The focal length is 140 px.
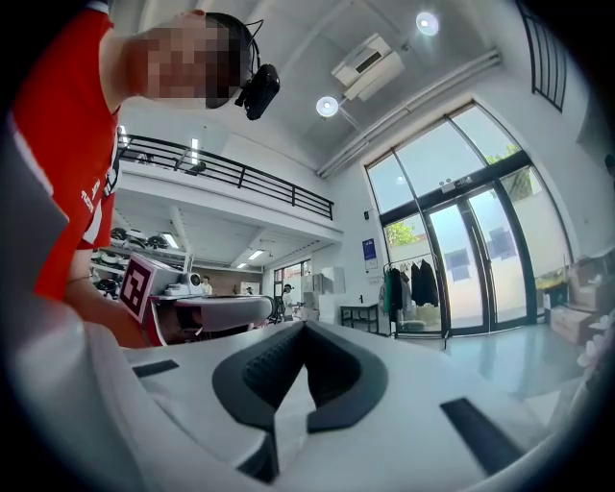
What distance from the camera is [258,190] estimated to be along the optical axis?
2713 mm

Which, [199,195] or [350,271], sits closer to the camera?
[199,195]

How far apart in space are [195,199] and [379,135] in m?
4.014

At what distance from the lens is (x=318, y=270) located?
390.6cm

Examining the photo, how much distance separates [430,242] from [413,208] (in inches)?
29.40

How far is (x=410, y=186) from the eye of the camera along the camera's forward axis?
249.8 cm

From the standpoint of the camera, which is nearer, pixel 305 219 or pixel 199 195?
pixel 199 195

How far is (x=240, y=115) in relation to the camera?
2.840m

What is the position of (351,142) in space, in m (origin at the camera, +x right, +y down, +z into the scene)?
(1.104, -2.526, 3.077)

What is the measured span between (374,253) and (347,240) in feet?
2.452

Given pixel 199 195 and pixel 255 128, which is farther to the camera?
pixel 255 128

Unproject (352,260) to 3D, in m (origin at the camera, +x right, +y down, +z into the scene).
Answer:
(0.995, 0.354, 3.073)

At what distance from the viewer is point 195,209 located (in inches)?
75.91

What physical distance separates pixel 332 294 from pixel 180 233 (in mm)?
3725

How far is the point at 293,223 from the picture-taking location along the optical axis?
9.035ft

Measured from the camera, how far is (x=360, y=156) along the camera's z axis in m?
3.304

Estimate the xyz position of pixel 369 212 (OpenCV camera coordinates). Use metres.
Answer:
(1.352, -0.686, 2.939)

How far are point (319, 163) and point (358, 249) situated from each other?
9.226 feet

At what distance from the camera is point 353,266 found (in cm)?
303.5

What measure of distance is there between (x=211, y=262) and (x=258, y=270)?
79.21 inches

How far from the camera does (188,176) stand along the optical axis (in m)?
1.755
